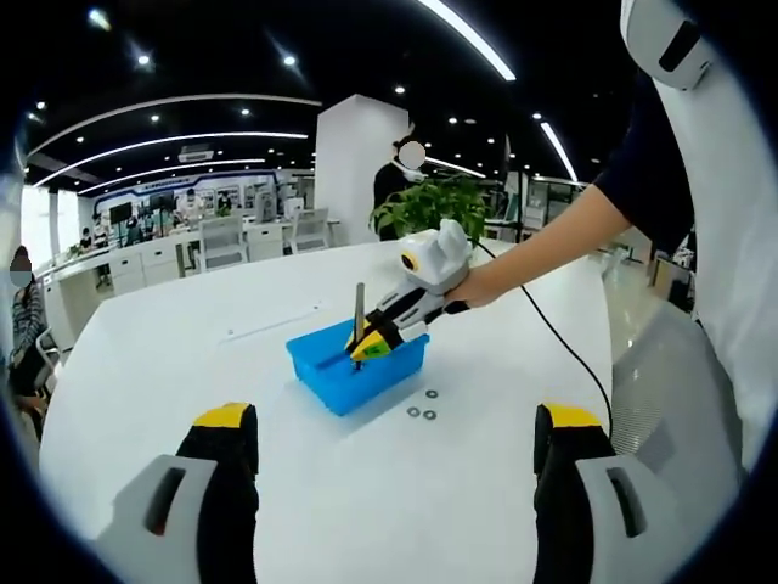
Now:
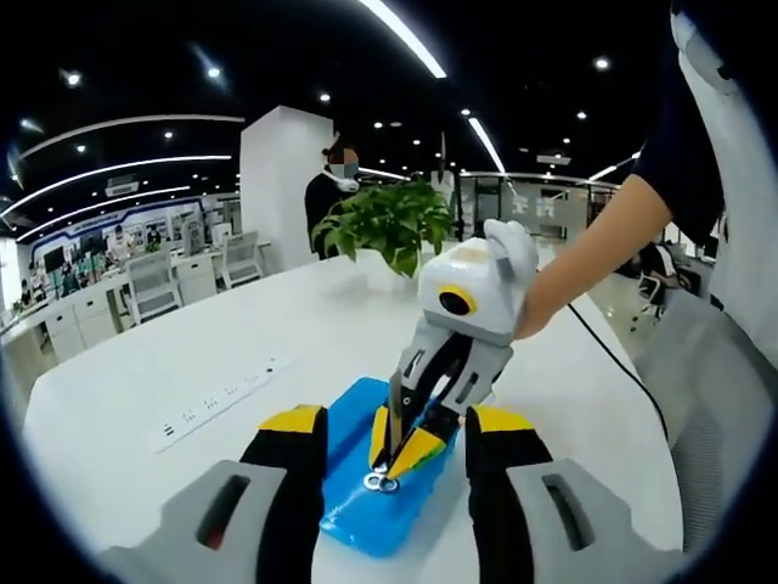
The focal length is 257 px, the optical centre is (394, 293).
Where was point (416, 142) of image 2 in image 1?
[490, 141]
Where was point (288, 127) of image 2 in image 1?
[365, 114]
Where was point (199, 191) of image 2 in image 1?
[274, 165]
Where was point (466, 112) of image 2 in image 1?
[537, 116]
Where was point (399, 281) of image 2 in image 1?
hidden
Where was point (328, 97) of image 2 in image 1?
[403, 90]
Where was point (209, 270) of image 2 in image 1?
[279, 238]
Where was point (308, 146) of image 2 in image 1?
[384, 134]
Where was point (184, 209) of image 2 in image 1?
[257, 180]
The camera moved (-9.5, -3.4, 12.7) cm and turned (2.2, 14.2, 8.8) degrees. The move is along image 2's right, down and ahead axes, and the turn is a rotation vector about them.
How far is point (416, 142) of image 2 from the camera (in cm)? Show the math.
Same point in image 1: (490, 141)
Lens distortion: too large to triangulate
Estimated depth ≈ 450.4 cm
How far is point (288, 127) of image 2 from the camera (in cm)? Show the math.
Same point in image 1: (365, 114)
Lens distortion: too large to triangulate
Estimated depth ≈ 260.0 cm
